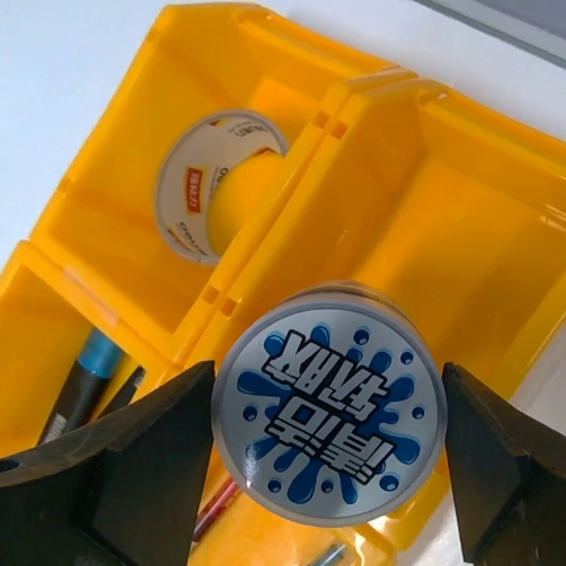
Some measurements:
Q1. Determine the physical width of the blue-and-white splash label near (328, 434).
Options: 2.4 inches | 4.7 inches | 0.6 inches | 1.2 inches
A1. 2.4 inches

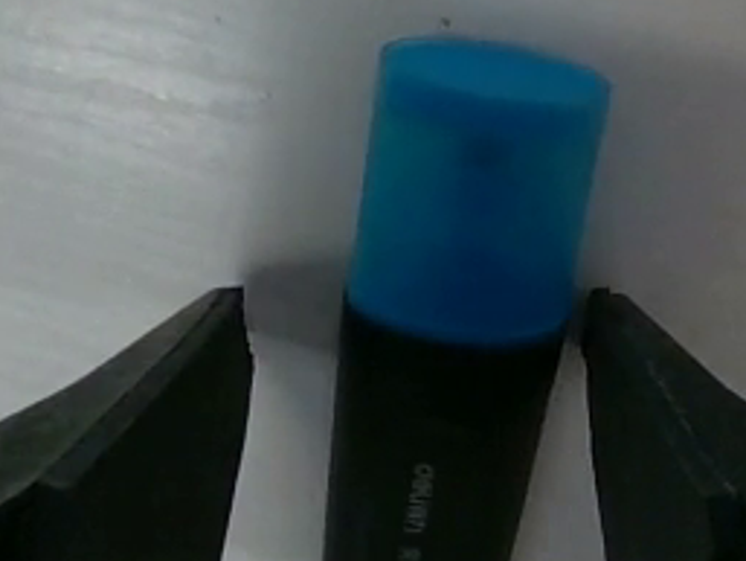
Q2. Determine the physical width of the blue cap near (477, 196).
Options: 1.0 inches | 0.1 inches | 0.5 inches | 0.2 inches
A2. 1.0 inches

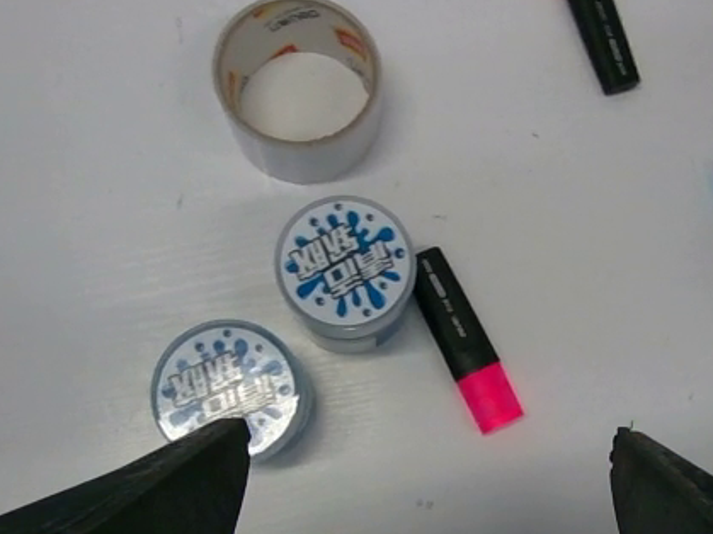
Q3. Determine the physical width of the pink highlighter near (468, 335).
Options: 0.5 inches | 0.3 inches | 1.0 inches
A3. 1.0 inches

